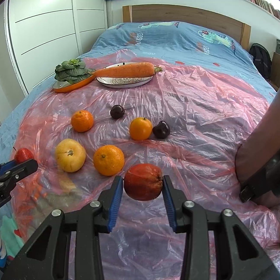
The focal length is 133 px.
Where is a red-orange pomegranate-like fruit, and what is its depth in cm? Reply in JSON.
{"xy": [143, 181], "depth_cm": 10.4}
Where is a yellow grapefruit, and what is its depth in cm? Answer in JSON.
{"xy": [70, 154], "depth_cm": 17.6}
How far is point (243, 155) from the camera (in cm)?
17.7
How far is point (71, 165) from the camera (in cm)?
17.5
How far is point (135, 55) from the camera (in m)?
0.475
